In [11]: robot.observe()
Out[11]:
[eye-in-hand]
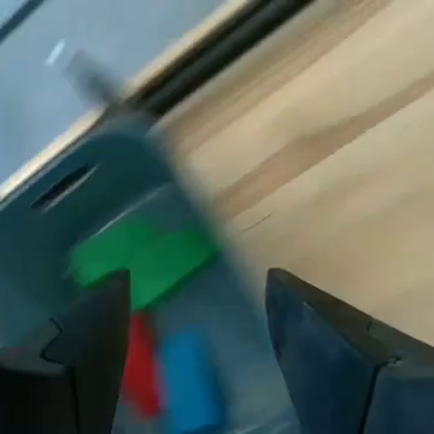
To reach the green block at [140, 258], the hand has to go left.
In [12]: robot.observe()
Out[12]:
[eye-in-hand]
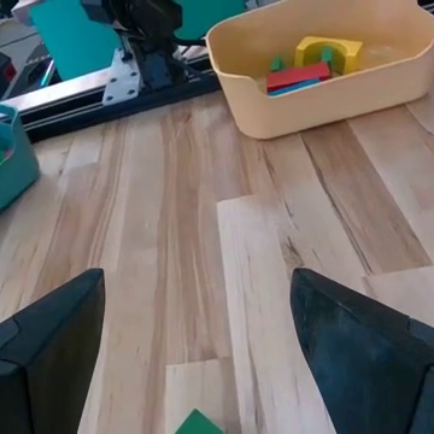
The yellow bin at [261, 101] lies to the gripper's right.
